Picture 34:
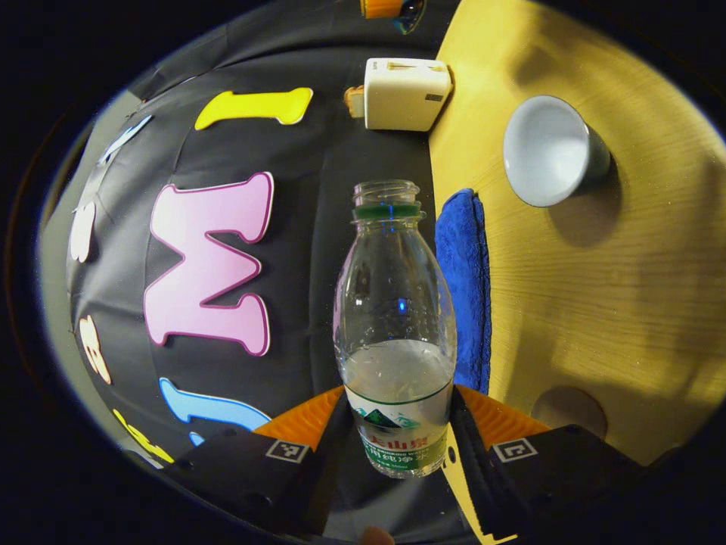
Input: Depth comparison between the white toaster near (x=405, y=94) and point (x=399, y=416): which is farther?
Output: the white toaster near (x=405, y=94)
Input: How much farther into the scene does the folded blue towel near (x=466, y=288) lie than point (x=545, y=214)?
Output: 14.0 centimeters
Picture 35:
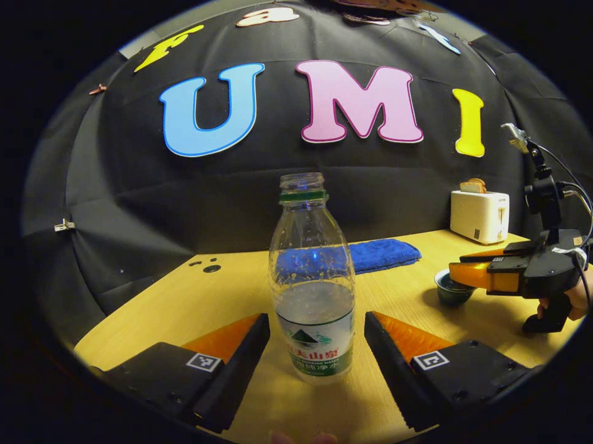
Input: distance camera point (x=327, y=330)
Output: 11.1 centimeters
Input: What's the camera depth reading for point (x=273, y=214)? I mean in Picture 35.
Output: 55.6 centimeters
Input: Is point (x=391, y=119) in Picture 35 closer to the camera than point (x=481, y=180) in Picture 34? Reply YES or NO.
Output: NO
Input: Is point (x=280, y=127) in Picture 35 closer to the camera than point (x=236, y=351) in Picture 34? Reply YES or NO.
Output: NO
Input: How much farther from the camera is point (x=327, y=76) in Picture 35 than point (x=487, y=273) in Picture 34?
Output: 13.3 centimeters
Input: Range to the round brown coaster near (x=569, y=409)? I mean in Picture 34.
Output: 10.4 centimeters
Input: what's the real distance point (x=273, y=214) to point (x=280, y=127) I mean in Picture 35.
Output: 27.1 centimeters
